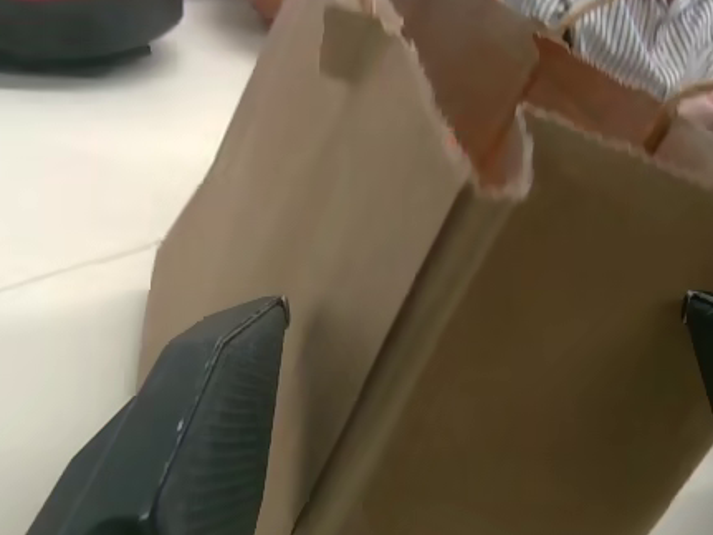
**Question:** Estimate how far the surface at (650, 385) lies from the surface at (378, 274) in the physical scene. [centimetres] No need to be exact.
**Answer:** They're about 5cm apart.

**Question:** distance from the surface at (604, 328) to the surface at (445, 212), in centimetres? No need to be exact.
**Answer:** Roughly 3cm in a straight line.

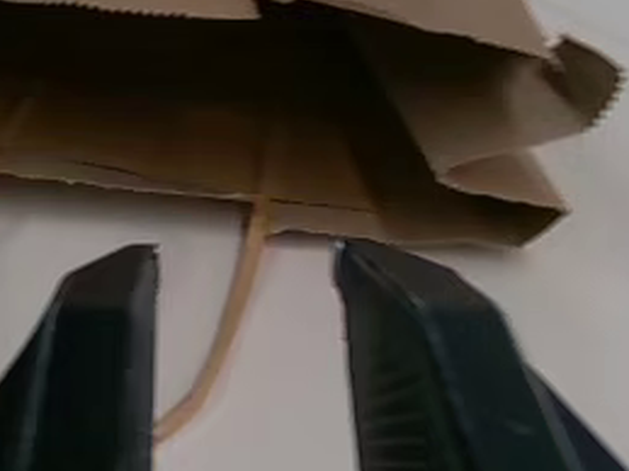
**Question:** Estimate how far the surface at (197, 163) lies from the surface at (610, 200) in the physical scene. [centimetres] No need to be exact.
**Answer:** They're about 12cm apart.

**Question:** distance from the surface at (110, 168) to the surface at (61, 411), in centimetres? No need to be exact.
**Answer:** Roughly 17cm in a straight line.

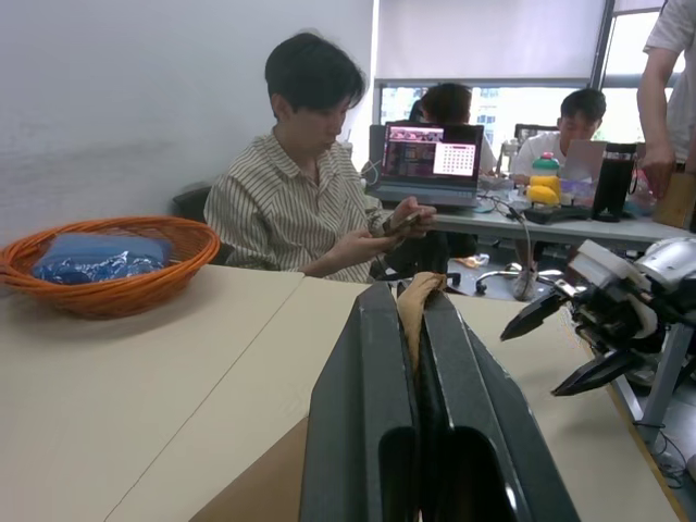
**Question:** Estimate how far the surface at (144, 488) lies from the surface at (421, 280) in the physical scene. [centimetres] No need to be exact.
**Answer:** They're about 34cm apart.

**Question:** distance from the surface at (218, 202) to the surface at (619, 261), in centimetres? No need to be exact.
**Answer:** Roughly 73cm in a straight line.

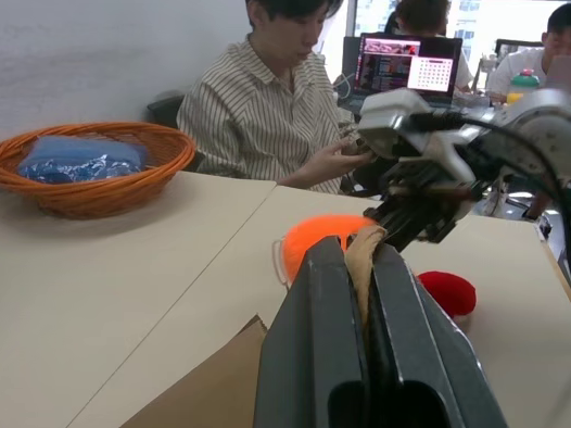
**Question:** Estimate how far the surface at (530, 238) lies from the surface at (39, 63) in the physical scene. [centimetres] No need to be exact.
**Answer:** They're about 83cm apart.

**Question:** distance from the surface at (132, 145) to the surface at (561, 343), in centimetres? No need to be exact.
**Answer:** Roughly 76cm in a straight line.

